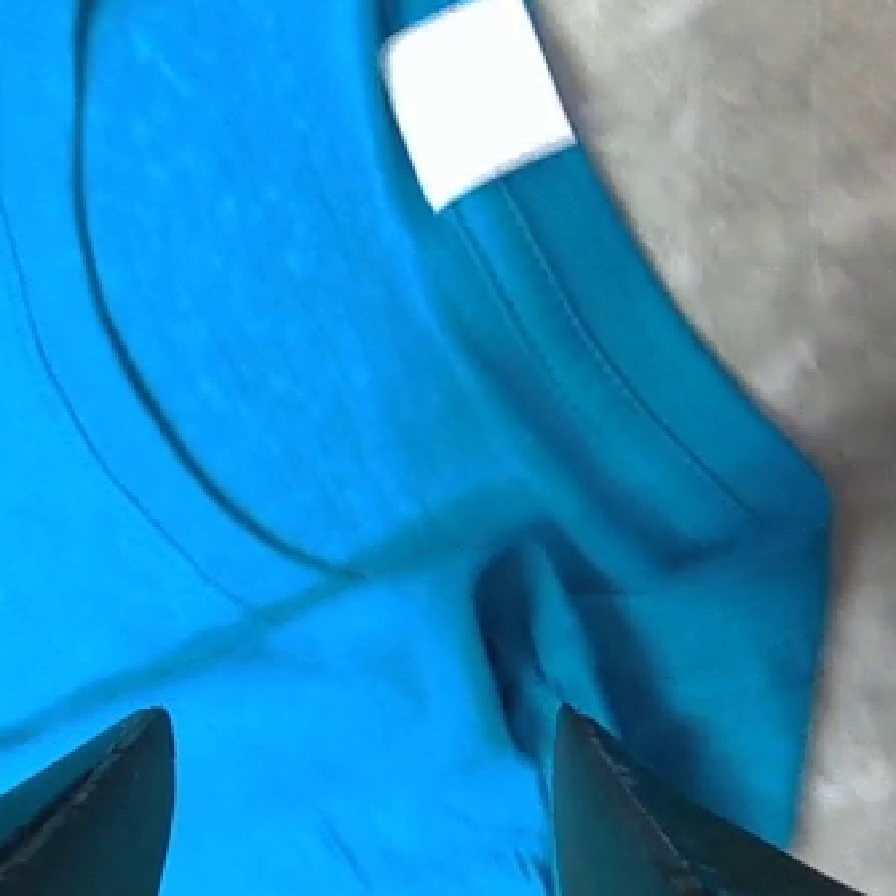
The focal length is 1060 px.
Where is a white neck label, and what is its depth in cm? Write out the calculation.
Pixel: (480, 100)
Endpoints: (399, 126), (546, 69)
Span in pixels = √((546 − 399)² + (126 − 69)²) = 158 px
Real span ≈ 2.4 cm
Distance = focal length × real span / span in pixels = 1060 × 2.4 / 158 = 16.1 cm
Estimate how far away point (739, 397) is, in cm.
16.8
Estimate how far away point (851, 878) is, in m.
0.19
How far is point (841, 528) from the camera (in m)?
0.17
